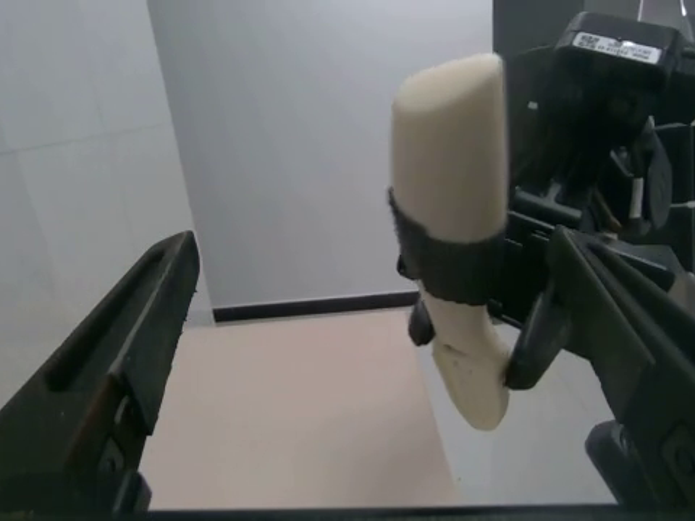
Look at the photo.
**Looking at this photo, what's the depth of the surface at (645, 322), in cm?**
9

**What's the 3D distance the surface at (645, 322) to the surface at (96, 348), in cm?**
11

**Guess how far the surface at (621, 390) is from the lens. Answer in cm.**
10

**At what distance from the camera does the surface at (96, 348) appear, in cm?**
9

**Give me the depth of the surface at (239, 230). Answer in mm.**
1709

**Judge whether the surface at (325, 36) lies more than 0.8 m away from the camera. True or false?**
true

